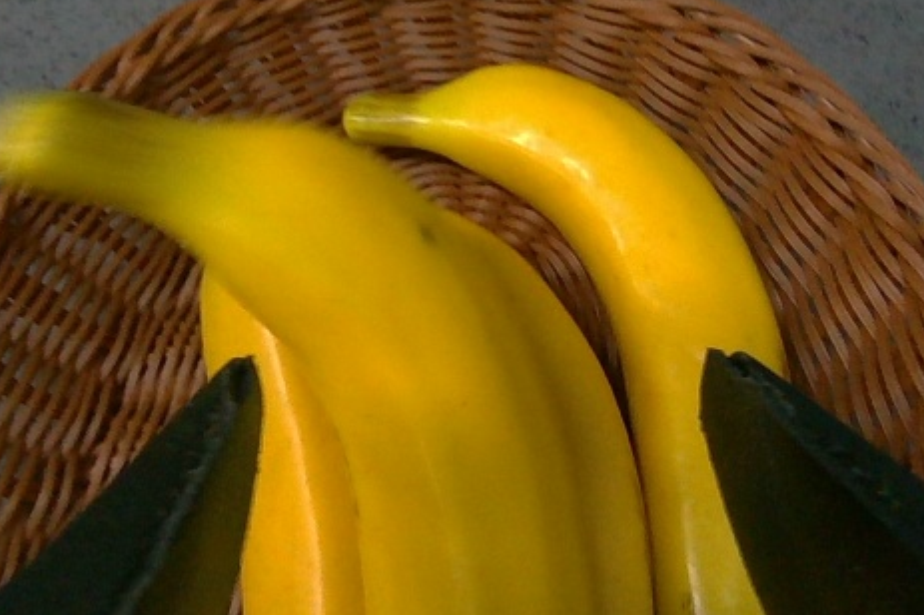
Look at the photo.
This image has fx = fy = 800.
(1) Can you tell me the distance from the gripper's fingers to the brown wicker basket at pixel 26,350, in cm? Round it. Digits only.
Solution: 16
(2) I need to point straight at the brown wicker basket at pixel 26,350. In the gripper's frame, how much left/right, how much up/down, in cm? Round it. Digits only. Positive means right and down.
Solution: (-11, 7)
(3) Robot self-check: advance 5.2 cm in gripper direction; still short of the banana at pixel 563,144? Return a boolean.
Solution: True
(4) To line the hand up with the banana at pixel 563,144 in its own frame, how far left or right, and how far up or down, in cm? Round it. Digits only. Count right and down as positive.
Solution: (4, 3)
